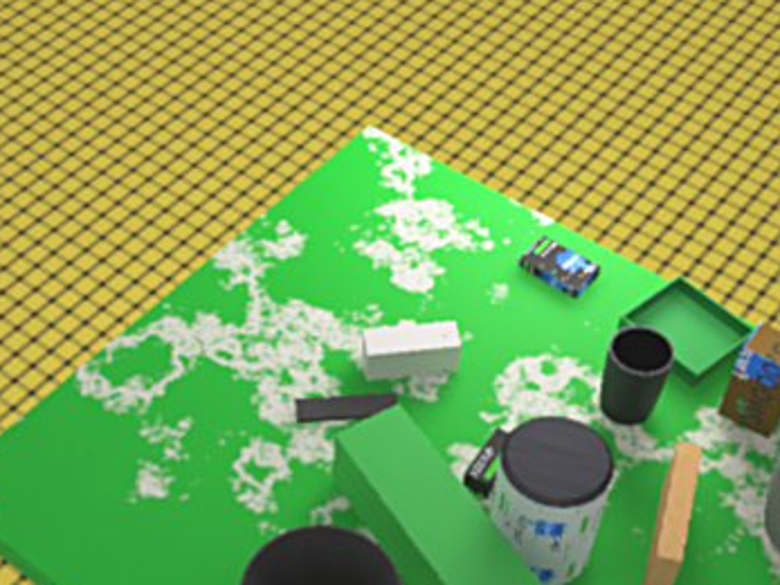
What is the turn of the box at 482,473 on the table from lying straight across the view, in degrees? 59 degrees
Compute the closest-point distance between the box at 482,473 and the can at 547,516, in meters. 0.014 metres
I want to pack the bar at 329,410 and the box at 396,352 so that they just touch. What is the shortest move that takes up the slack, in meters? 0.017 metres
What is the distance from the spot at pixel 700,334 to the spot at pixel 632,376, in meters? 0.136 metres
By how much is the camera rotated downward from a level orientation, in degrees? 47 degrees
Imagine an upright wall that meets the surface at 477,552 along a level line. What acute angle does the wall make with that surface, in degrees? 90 degrees
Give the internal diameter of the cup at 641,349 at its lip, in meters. 0.044 metres
